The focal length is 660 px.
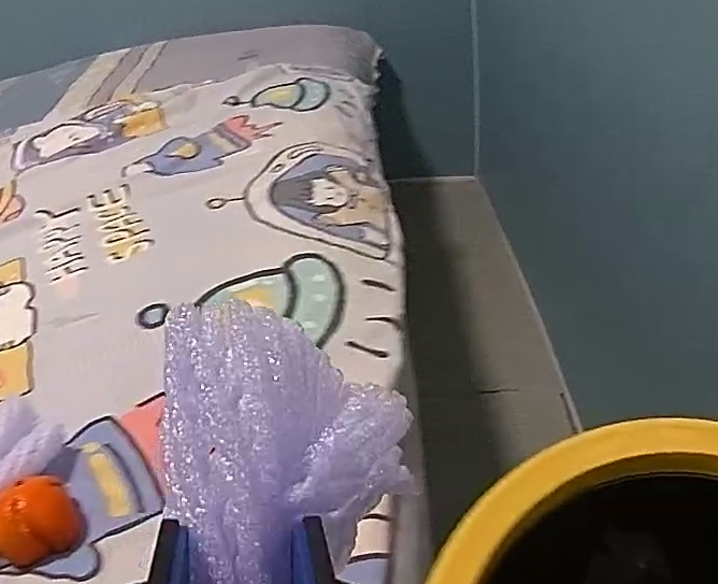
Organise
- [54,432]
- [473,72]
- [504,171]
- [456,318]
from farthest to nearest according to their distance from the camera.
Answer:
1. [473,72]
2. [504,171]
3. [456,318]
4. [54,432]

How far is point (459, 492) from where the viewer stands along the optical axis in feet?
3.133

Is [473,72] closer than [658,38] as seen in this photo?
No

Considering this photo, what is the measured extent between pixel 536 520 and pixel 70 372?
368 mm

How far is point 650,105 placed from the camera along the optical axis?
2.349 feet

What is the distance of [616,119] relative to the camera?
0.828 meters

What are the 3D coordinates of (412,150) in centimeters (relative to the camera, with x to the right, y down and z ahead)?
(15.4, -39.4, 181.2)

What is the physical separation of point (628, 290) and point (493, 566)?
0.668 metres

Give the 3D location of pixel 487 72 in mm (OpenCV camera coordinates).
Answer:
(335, -551, 1584)

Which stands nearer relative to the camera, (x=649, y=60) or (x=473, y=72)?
(x=649, y=60)

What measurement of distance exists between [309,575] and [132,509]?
0.986ft

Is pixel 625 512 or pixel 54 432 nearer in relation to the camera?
pixel 625 512

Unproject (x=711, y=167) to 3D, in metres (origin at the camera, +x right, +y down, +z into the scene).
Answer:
(0.358, -0.132, 0.591)

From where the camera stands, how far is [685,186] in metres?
0.655

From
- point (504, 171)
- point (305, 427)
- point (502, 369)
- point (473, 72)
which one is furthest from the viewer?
point (473, 72)

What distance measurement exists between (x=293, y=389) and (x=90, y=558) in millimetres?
265

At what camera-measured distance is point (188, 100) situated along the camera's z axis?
39.93 inches

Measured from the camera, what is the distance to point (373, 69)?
1.469m

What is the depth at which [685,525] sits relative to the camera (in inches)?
12.19

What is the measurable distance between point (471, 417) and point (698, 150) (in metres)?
0.613

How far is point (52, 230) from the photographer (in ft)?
2.266

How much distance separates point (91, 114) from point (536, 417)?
35.60 inches

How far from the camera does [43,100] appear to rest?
1284 millimetres
